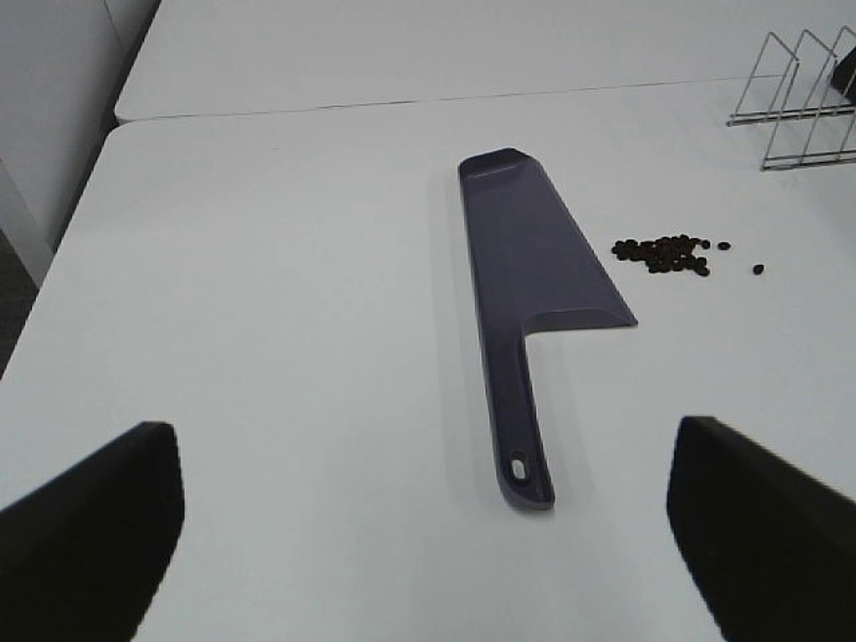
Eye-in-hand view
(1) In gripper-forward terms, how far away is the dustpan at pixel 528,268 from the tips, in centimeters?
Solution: approximately 39.4cm
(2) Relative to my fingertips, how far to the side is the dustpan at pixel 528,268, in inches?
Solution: right 3.5in
